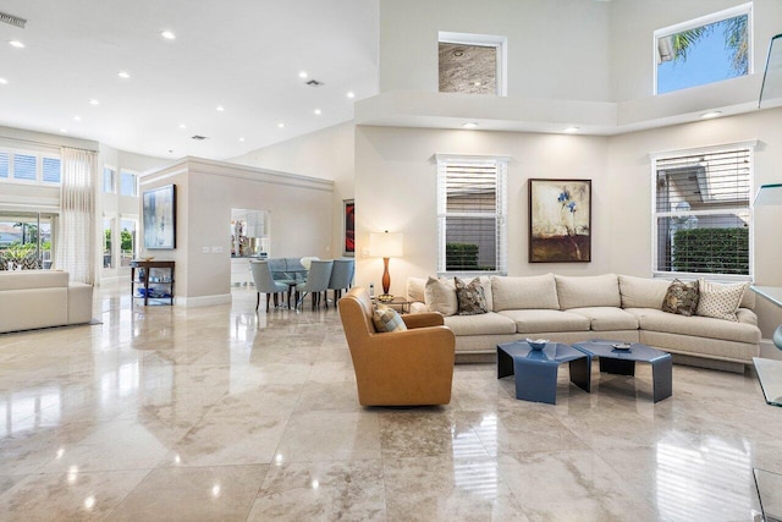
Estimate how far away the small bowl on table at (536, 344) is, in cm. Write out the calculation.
Edges: (526, 341), (548, 342)
Physical size: about 19.4 cm
Size in pixels = sqrt((548 - 526)^2 + (342 - 341)^2) = 22 px
Focal length: about 390 px
Depth = focal length * physical size / size in pixels = 390 * 19.4 / 22 = 343.9 cm
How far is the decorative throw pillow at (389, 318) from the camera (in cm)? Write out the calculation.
Edges: (371, 319), (403, 319)
Physical size: about 25.0 cm
Size in pixels = 403 - 371 = 32 px
Depth = focal length * physical size / size in pixels = 390 * 25.0 / 32 = 304.7 cm
